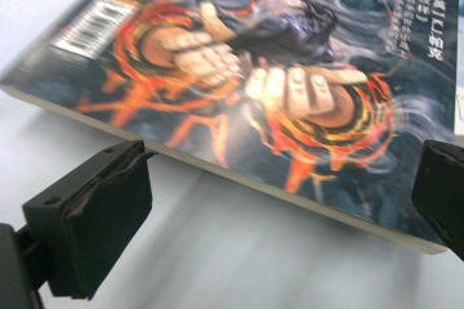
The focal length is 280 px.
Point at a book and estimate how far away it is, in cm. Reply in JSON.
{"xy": [289, 93], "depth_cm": 11.1}
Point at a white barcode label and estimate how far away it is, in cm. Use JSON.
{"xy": [87, 36], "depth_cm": 11.1}
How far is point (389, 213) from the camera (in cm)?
9.2
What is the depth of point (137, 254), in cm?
11.0
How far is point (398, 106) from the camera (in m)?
0.127
